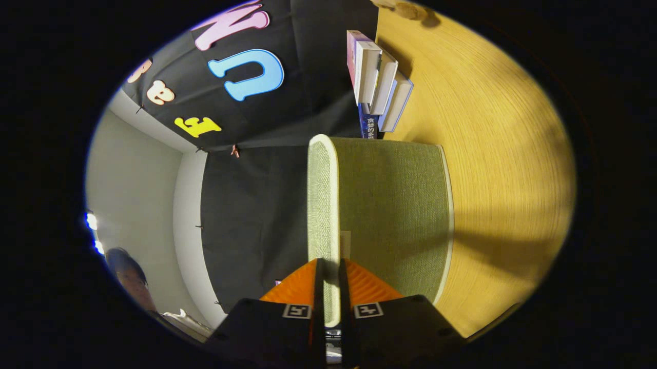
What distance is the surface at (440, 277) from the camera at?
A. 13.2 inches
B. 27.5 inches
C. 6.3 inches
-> C
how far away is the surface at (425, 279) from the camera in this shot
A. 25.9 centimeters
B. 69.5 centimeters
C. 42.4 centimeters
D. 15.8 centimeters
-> D
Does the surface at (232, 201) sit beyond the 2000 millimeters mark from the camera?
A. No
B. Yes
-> A
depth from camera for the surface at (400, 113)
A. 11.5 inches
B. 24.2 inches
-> A
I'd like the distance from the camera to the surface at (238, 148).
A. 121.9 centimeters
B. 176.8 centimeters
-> A
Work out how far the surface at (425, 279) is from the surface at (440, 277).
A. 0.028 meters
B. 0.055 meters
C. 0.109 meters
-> A
